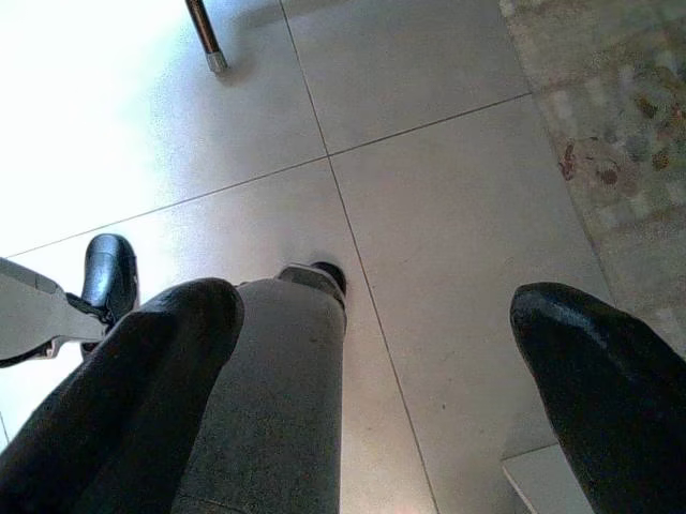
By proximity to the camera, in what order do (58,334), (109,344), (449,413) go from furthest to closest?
1. (449,413)
2. (58,334)
3. (109,344)

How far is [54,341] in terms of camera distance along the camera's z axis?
44.5cm

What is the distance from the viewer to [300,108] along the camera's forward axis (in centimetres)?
62.9

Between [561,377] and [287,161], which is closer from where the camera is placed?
[561,377]

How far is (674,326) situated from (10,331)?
0.817 m

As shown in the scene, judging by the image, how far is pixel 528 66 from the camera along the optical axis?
0.639 meters

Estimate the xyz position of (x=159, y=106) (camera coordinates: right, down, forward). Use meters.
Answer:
(-0.271, -0.216, 0.633)

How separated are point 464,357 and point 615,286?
0.247 metres

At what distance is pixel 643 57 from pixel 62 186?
884mm

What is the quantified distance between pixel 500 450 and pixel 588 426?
633 mm

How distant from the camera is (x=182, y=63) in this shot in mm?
632

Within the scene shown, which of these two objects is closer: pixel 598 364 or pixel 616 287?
pixel 598 364

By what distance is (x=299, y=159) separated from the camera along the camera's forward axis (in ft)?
2.060

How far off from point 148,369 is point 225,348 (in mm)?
33

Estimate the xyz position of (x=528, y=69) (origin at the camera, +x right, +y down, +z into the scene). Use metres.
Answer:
(0.276, -0.274, 0.639)

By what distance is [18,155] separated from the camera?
64.1cm

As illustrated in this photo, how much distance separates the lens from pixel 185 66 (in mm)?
632

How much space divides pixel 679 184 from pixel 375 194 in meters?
0.447

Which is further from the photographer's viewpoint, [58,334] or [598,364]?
[58,334]

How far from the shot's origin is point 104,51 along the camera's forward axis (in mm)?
636

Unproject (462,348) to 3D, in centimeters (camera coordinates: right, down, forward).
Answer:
(17.2, 13.8, 62.4)

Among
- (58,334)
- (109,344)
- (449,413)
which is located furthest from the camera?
(449,413)

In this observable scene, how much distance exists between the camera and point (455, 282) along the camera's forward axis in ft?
2.053
